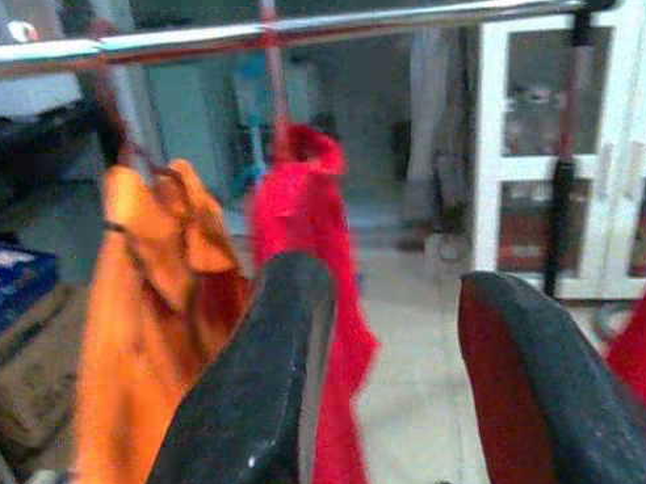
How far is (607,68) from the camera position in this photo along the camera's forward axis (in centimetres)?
106.9

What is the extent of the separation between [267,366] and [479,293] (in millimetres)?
43

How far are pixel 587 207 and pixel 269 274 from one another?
1.297m

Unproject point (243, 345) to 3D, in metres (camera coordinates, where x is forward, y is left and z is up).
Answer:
(0.070, 0.010, -0.013)

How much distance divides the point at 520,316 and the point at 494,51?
1138mm

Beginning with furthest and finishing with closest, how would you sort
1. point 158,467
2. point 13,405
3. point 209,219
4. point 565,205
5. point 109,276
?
1. point 13,405
2. point 565,205
3. point 209,219
4. point 109,276
5. point 158,467

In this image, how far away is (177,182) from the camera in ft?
1.225

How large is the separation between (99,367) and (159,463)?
0.765 feet

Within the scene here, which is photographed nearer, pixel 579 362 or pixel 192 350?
pixel 579 362

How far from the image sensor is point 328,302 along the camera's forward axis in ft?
0.281

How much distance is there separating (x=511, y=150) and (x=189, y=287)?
1023 millimetres

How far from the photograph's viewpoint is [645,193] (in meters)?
1.211

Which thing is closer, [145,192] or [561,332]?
[561,332]

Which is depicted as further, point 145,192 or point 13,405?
point 13,405

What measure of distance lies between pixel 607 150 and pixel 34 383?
1261 millimetres

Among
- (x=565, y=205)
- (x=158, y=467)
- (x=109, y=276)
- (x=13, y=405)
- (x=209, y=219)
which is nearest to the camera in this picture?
(x=158, y=467)

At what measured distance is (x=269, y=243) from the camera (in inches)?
12.44

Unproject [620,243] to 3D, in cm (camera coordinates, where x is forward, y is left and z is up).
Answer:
(123.7, -71.4, -0.3)

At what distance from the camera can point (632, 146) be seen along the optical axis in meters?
1.120

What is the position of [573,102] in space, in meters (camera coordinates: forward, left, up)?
(0.551, -0.266, 0.148)

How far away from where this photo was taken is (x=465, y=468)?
99.6 centimetres

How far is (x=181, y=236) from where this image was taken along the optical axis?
1.190ft

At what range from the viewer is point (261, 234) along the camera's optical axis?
31.7 cm
